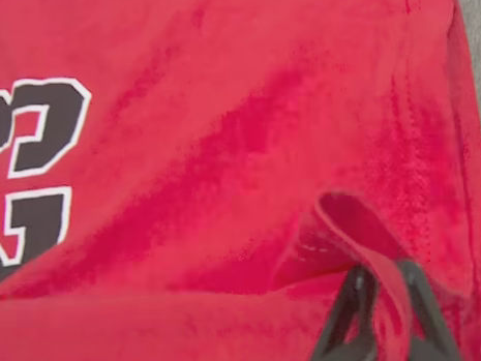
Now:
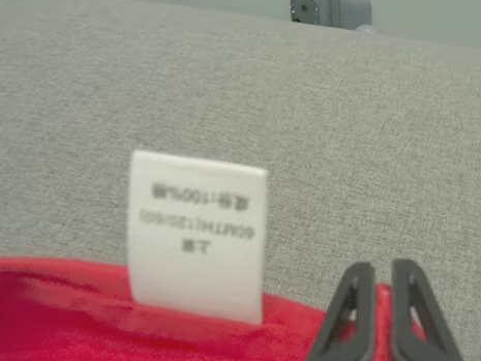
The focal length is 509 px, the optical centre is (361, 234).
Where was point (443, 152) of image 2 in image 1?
out of view
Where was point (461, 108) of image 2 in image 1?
out of view
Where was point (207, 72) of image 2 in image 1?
out of view
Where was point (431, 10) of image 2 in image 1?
out of view
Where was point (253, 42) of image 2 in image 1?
out of view
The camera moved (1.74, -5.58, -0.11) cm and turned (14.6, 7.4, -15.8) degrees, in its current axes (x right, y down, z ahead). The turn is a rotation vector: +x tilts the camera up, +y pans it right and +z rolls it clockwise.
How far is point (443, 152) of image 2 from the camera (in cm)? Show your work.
Same point in image 1: out of view, so can't triangulate
Estimated depth ≈ 24.2 cm
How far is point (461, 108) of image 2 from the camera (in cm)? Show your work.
Same point in image 1: out of view, so can't triangulate
Estimated depth ≈ 26.5 cm
